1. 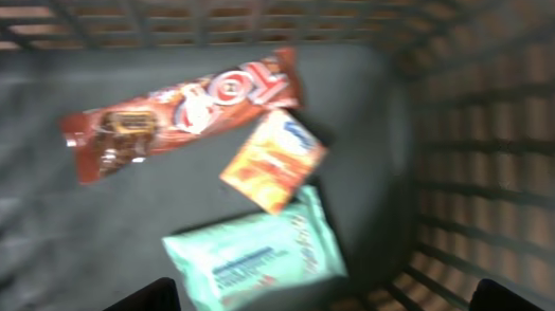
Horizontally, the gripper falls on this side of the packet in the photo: right
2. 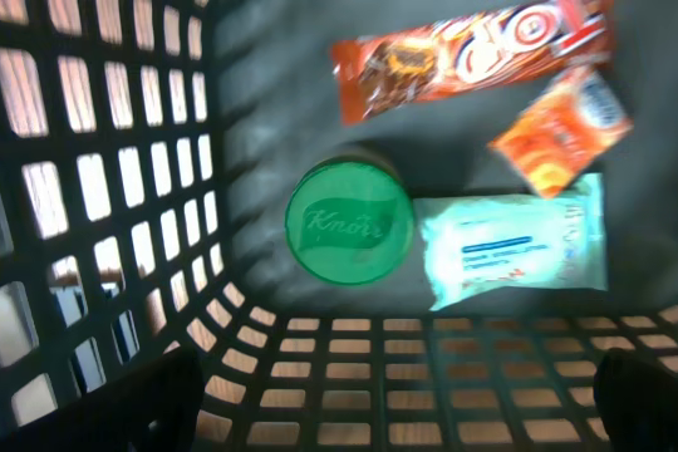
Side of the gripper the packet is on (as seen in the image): right
